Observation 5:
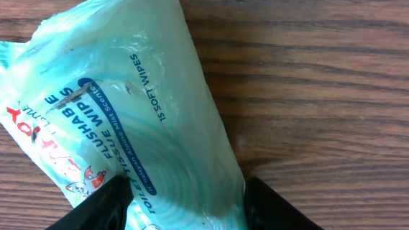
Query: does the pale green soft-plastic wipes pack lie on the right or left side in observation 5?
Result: left
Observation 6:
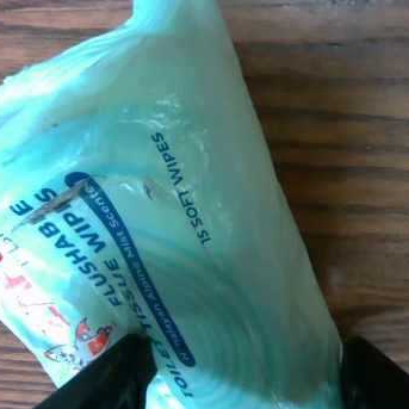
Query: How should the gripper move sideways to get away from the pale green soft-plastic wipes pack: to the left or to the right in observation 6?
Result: right
